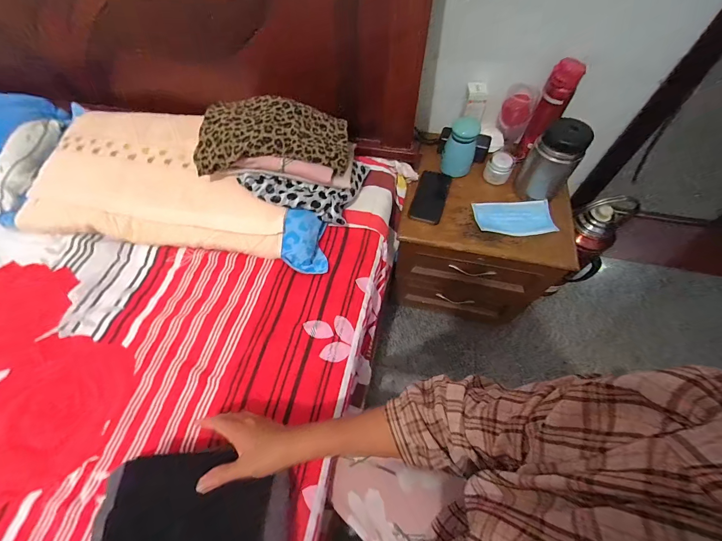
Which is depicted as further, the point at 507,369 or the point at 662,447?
the point at 507,369

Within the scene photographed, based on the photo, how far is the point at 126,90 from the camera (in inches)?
33.82

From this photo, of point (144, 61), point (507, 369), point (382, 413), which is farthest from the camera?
point (507, 369)

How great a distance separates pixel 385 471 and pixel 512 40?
2.937 feet

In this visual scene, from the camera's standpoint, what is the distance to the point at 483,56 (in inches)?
27.93

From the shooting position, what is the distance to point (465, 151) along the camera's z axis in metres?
0.736

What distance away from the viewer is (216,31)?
75.7 cm

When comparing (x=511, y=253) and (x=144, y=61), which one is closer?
(x=511, y=253)

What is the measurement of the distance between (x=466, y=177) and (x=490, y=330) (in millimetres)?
547

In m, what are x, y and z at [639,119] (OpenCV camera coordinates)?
(0.742, -0.403, 0.817)

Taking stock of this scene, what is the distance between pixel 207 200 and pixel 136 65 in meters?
0.509

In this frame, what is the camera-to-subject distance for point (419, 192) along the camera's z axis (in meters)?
0.863

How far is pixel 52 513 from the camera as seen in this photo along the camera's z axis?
45.2 cm

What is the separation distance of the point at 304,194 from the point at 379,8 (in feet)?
1.267

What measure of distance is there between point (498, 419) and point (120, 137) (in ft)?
3.124

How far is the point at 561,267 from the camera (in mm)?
700

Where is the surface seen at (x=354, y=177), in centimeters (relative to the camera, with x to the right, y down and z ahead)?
(-1.4, -20.9, 69.1)

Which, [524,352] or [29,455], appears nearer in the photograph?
[29,455]

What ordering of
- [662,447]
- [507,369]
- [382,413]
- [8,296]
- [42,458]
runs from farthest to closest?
[507,369]
[8,296]
[42,458]
[382,413]
[662,447]

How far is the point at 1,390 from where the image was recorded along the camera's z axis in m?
0.539

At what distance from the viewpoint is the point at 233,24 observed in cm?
74.1

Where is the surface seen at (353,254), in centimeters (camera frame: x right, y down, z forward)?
(-1.7, -3.4, 64.8)

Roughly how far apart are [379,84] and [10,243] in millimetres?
904
